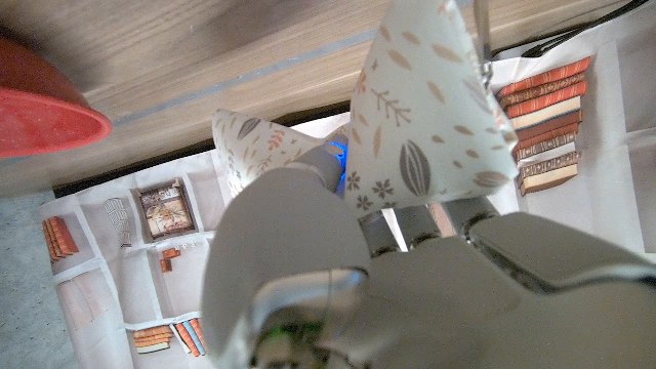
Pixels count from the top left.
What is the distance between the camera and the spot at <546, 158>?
42.7 centimeters.
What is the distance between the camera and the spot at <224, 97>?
33.1 centimeters.
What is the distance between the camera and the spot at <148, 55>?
20.6 centimeters.
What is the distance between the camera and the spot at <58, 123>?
20.4 centimeters.
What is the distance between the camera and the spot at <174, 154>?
56.7 centimeters.
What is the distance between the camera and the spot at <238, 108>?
38.5 centimeters.
